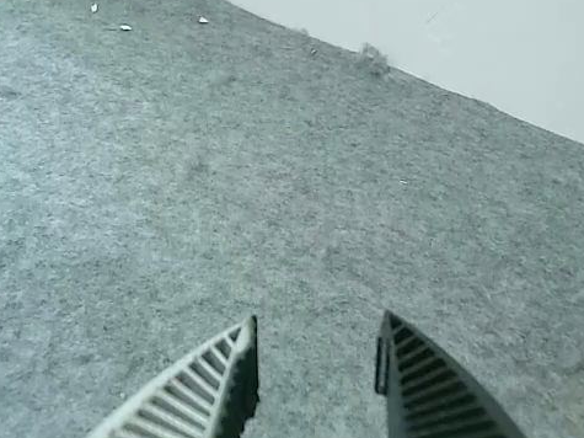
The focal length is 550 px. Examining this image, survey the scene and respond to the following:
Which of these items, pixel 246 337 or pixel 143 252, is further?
pixel 143 252

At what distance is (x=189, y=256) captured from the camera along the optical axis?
0.968 feet

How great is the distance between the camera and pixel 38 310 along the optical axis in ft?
0.848

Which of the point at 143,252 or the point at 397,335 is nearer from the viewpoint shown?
the point at 397,335

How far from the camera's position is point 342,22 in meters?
0.489

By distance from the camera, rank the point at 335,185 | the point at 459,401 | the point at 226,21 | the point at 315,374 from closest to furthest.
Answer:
1. the point at 459,401
2. the point at 315,374
3. the point at 335,185
4. the point at 226,21

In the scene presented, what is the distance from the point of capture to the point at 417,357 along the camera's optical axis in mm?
111

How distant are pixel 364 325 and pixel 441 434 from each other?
186mm

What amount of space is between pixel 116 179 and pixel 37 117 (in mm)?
80

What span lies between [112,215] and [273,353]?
0.403ft

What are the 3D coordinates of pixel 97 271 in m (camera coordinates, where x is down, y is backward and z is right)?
(0.026, -0.280, -0.096)

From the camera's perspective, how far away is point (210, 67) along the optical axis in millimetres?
445

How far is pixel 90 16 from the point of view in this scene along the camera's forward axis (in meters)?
0.475

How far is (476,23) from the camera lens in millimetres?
432

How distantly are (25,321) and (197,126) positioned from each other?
7.05 inches

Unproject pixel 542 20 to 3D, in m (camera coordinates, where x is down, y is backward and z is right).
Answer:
(-0.146, -0.407, 0.184)

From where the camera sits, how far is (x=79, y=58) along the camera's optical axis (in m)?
0.427

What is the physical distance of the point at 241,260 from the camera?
297mm

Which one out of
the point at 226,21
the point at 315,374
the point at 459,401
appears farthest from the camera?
the point at 226,21

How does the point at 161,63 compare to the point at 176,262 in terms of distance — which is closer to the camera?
the point at 176,262

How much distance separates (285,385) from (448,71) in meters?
0.323

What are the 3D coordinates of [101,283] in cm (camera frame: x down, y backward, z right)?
(3.2, -27.4, -9.3)

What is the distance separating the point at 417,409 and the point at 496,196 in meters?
0.300
